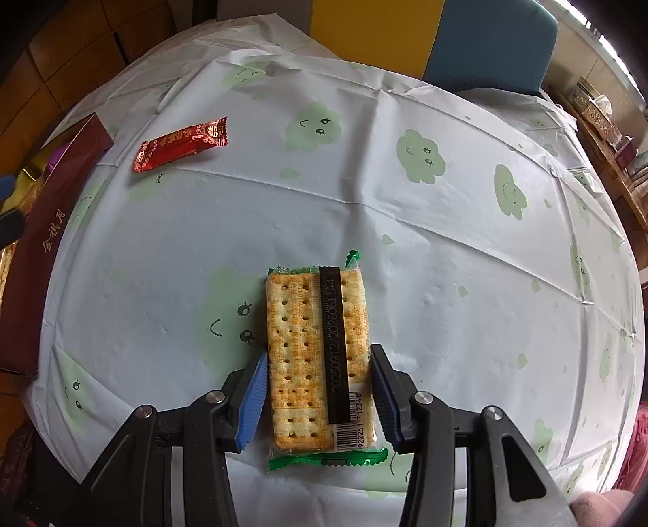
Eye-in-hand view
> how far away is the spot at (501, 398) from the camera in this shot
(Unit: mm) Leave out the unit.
120
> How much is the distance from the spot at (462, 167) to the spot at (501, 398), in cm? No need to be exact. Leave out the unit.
19
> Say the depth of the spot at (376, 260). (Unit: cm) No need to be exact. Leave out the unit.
14
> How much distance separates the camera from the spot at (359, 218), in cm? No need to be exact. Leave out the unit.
15
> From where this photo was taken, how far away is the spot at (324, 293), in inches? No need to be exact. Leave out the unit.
5
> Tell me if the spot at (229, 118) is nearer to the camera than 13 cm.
Nope
